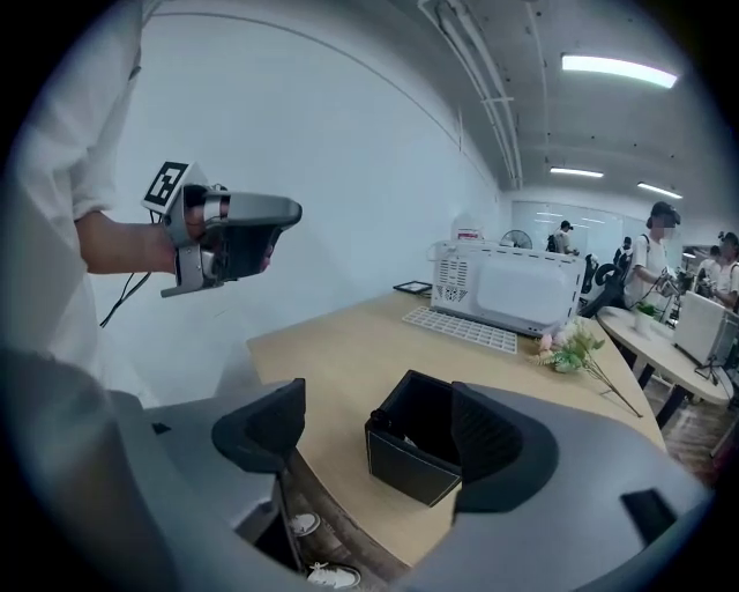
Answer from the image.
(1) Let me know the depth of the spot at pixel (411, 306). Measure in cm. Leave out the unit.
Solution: 71.4
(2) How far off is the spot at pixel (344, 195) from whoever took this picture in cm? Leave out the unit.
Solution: 75.4
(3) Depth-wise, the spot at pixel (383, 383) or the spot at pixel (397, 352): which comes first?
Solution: spot at pixel (383, 383)
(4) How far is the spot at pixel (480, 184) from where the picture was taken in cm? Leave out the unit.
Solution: 228.0
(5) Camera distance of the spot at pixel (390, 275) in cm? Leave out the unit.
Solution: 111.2
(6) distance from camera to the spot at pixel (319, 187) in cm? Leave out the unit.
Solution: 65.9
